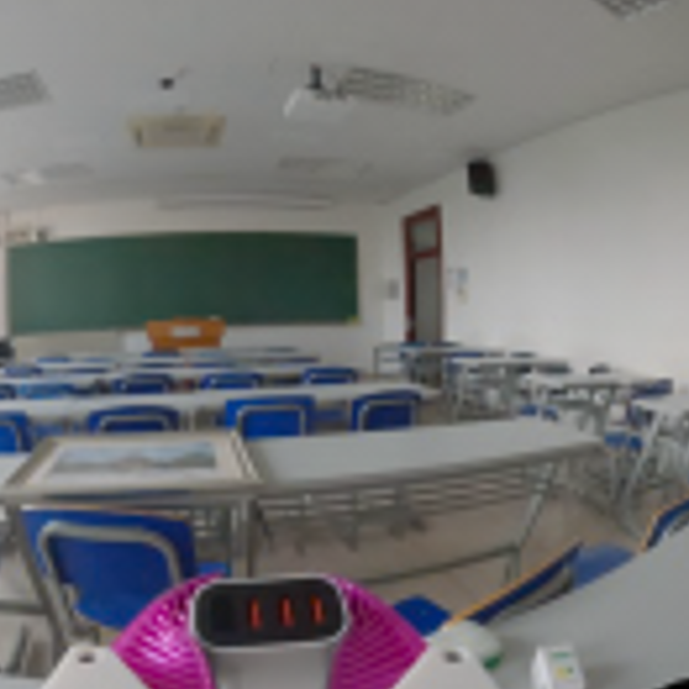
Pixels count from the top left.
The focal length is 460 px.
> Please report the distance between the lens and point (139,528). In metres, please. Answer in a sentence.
The distance between the camera and point (139,528) comes out to 0.74 m.
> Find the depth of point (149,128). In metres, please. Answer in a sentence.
From the viewpoint of this photo, point (149,128) is 3.85 m away.
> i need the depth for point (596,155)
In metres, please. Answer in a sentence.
The distance between the lens and point (596,155) is 3.62 m.
